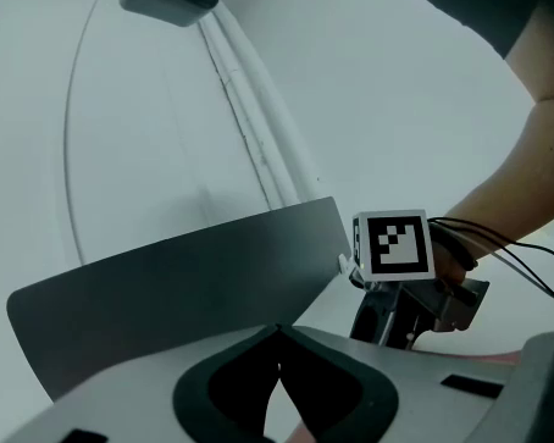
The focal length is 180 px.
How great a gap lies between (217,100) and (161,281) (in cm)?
65.2

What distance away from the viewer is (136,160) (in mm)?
343

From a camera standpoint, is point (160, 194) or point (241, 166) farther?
point (241, 166)

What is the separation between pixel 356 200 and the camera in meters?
0.710

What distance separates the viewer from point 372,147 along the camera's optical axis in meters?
0.681

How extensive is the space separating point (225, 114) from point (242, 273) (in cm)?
57.6

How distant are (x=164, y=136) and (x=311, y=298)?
0.558 meters

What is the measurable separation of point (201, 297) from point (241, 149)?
505 mm

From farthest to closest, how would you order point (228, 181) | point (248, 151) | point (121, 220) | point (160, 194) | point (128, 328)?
point (248, 151), point (228, 181), point (160, 194), point (121, 220), point (128, 328)

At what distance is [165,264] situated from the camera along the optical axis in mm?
221

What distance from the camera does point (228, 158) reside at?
552 mm

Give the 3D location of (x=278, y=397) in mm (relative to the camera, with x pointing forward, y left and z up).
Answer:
(192, -3, -242)

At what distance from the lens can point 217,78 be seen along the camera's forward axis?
634 mm

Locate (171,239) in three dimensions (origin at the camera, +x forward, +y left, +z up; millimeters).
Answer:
(235, 147, -24)

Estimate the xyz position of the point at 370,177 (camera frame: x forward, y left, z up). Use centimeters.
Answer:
(68.9, -37.3, 18.0)

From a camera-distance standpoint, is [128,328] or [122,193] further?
[122,193]

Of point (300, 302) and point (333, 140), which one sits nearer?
point (300, 302)

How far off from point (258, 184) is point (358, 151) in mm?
440

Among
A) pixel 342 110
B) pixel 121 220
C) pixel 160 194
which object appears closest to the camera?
pixel 121 220

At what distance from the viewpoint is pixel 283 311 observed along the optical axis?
0.353 meters

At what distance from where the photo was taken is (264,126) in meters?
0.558

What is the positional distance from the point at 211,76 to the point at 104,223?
2.246 feet

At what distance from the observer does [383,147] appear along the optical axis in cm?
66.3
